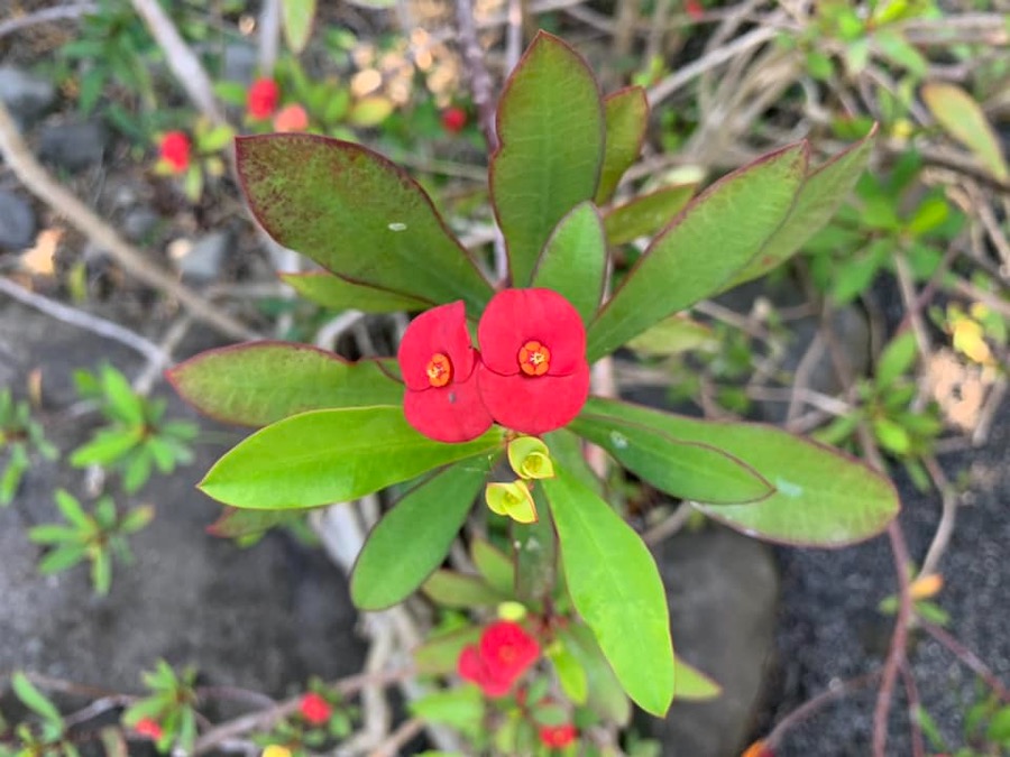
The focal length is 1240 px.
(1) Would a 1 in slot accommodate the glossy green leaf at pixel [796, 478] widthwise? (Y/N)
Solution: Y
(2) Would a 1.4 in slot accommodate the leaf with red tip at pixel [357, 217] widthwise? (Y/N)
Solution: Y
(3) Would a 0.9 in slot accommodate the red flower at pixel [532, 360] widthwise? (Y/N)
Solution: Y
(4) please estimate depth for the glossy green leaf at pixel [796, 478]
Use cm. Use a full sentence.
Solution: From where the picture was taken, the glossy green leaf at pixel [796, 478] is about 17.2 cm away.
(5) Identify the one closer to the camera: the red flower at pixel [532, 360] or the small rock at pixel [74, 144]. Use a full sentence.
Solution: Comparing the red flower at pixel [532, 360] with the small rock at pixel [74, 144], the nearer to the camera is the red flower.
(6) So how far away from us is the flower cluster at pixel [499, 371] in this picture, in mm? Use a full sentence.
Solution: From the viewpoint of this photo, the flower cluster at pixel [499, 371] is 137 mm away.
